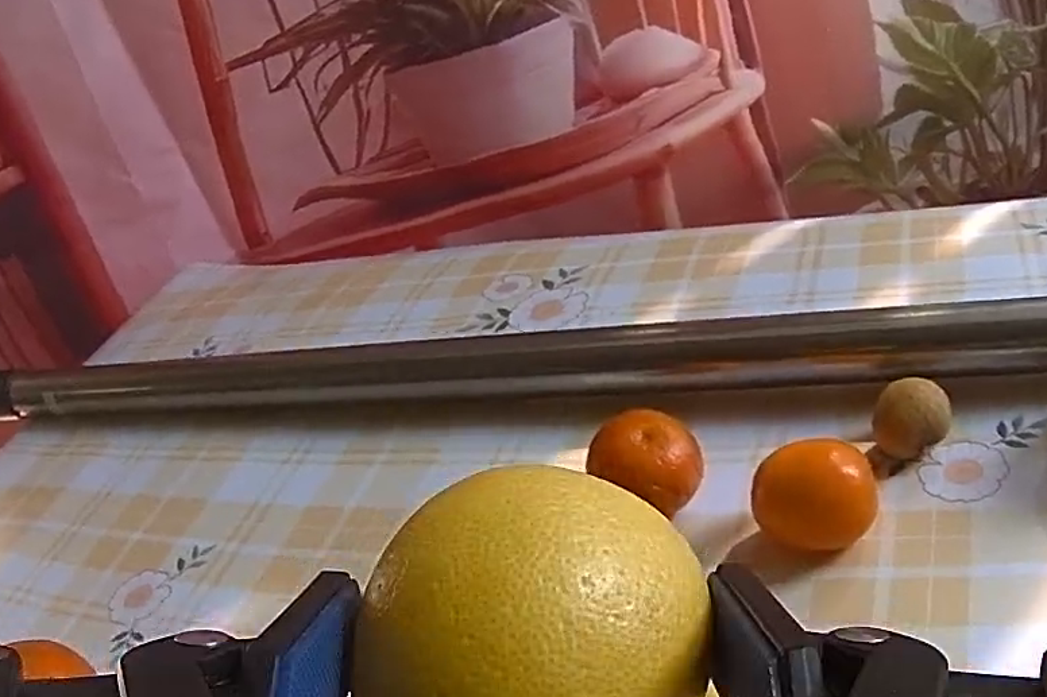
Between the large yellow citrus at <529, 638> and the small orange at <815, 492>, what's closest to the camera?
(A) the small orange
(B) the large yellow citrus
(B)
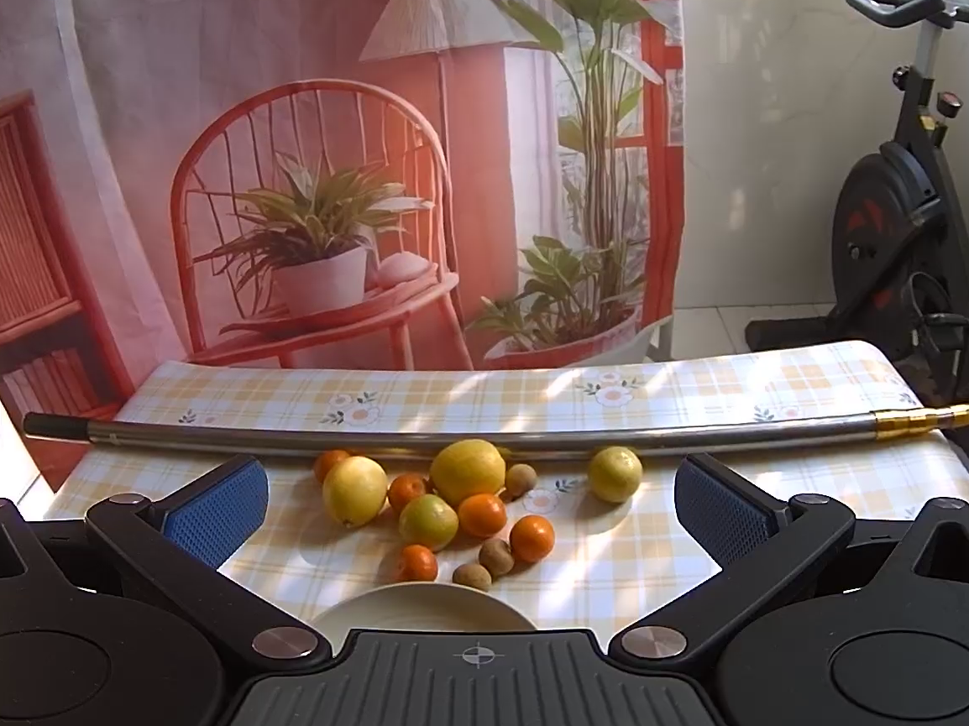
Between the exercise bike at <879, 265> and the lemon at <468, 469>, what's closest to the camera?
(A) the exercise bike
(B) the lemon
(B)
